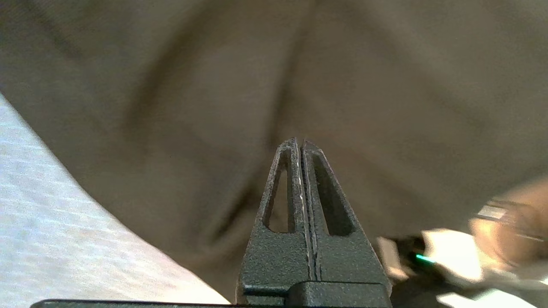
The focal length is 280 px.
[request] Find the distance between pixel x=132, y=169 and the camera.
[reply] 5.7 in.
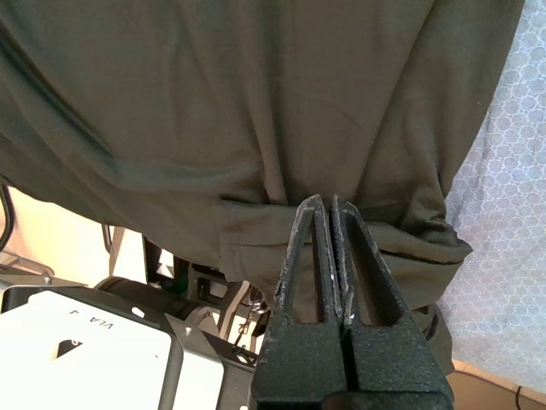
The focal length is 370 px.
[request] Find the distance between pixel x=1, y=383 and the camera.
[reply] 13.9 in.
